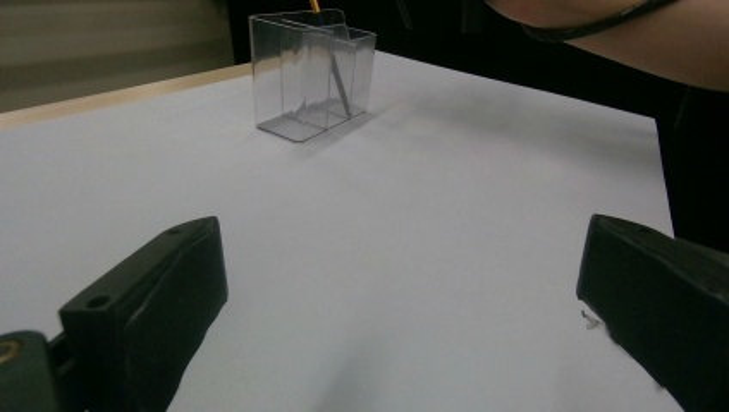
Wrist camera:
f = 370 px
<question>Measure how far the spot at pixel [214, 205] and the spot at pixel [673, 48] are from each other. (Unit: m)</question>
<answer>0.424 m.</answer>
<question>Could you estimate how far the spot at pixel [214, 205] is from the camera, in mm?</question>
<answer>261 mm.</answer>
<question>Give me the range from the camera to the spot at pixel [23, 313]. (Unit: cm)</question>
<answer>17.4 cm.</answer>
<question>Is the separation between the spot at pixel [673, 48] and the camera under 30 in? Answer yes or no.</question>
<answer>Yes.</answer>
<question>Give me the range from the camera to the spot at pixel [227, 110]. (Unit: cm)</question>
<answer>39.8 cm.</answer>
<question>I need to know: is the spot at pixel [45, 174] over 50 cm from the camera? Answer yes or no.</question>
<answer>No.</answer>
